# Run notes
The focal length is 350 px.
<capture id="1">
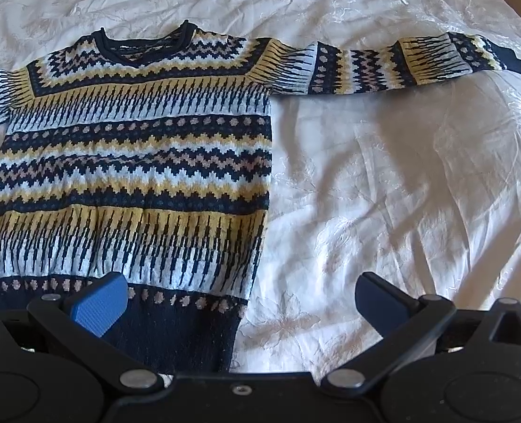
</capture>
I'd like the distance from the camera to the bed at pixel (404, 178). About 37.7 centimetres
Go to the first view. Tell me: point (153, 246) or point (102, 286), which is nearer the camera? Point (102, 286)
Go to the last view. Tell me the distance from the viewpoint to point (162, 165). About 38.2 centimetres
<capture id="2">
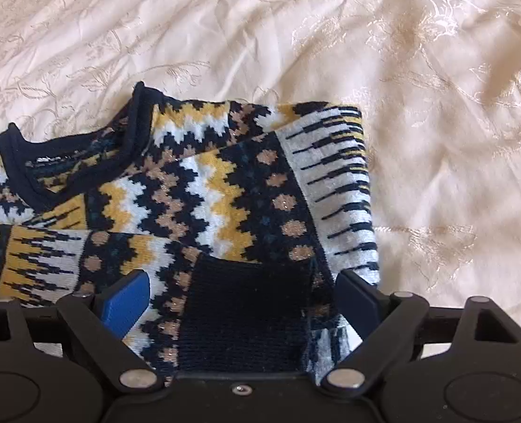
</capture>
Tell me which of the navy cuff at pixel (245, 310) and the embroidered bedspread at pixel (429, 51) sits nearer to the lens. The navy cuff
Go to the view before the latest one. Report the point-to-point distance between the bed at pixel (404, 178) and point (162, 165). About 27.6 centimetres
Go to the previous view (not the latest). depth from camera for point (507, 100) About 35.2 centimetres
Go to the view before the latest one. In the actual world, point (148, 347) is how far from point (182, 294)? About 6.6 centimetres
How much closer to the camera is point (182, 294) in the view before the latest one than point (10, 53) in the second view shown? 8.5 centimetres
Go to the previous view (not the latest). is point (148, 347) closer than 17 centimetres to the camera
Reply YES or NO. NO
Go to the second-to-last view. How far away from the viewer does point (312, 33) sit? About 53.5 centimetres
